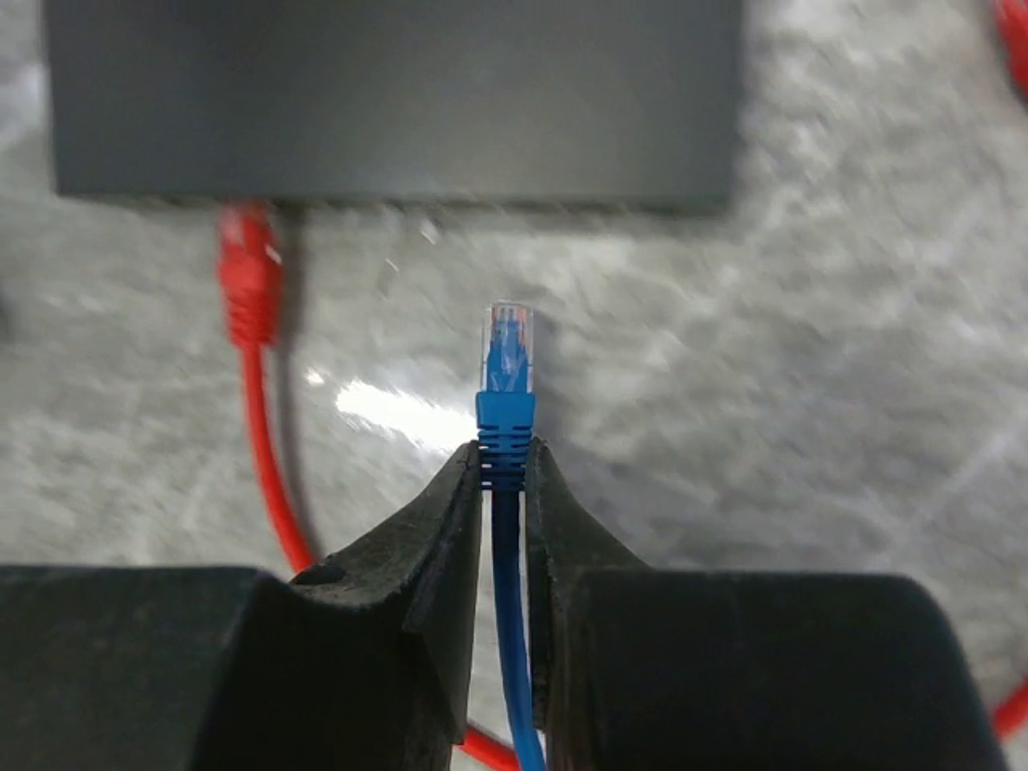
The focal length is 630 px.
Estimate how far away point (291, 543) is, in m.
0.173
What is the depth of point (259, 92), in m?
0.141
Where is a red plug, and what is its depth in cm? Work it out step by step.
Position in the image: (251, 264)
Endpoints: (219, 274), (281, 274)
Size in the image = 281 - 219 = 62 px
Actual size ≈ 1.5 cm
Distance from the camera = focal length × actual size / size in the image = 630 × 1.5 / 62 = 15.2 cm
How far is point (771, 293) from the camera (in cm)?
15.0
